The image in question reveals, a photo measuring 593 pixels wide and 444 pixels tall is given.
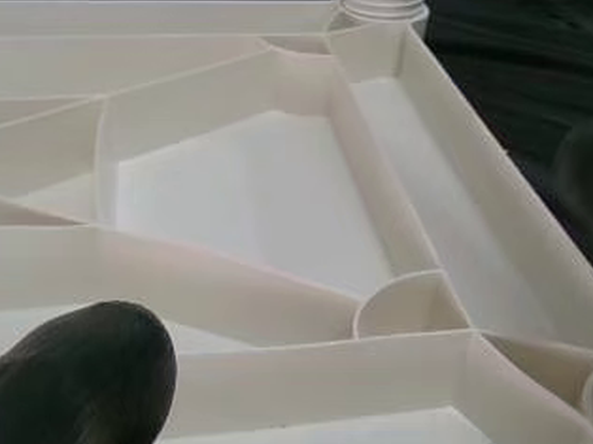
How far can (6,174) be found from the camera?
1.039ft

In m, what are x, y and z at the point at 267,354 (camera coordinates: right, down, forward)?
(-0.008, 0.036, 0.207)

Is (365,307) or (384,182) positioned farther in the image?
(384,182)

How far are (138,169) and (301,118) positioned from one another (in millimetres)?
98

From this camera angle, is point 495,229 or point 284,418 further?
point 495,229

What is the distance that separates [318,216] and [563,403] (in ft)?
0.483

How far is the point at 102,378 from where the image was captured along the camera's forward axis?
0.269 ft

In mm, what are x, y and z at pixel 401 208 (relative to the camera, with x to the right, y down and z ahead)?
(40, -5, 288)

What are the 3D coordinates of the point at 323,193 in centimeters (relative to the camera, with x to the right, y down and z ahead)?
(1.3, -1.2, 33.7)

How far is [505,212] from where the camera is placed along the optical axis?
0.293 metres

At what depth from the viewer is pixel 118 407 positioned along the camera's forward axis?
83mm

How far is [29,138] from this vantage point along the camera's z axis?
1.038 feet

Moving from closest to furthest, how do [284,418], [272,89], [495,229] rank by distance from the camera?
[284,418]
[495,229]
[272,89]

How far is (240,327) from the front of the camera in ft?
0.820

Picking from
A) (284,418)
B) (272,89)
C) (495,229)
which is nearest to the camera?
(284,418)

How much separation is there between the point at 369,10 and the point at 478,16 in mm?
126

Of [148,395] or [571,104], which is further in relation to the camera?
[571,104]

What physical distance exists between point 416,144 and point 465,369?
0.180 m

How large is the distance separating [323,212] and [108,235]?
0.102 meters

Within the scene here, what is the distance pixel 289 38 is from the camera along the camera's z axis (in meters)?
0.422

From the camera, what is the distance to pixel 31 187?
12.79 inches

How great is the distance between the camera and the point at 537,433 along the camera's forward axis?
202mm

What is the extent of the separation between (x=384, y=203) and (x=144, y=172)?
11.0cm
